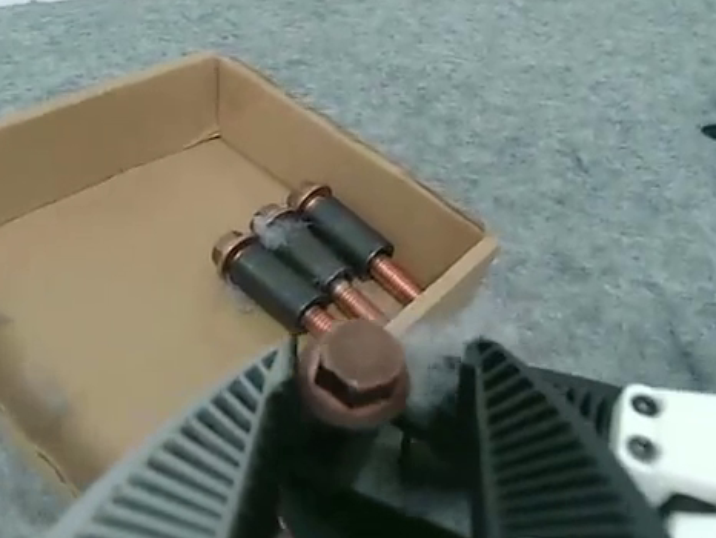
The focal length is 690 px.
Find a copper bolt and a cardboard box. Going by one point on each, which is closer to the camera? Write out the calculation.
Copper bolt: pixel (352, 371), depth ≈ 11.0 cm
Cardboard box: pixel (54, 228), depth ≈ 26.4 cm
Depths: 11.0 < 26.4
Answer: copper bolt
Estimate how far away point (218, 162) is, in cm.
30.5
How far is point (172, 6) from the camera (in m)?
0.40
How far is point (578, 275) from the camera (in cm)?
28.5
